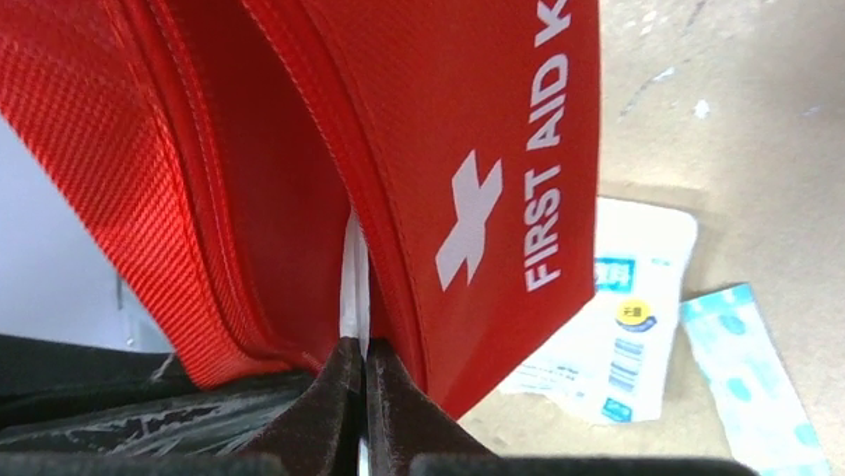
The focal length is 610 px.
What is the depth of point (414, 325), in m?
0.14
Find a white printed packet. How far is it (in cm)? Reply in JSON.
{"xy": [596, 367], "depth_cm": 29.6}
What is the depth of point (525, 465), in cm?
3.4
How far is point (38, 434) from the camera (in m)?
0.12
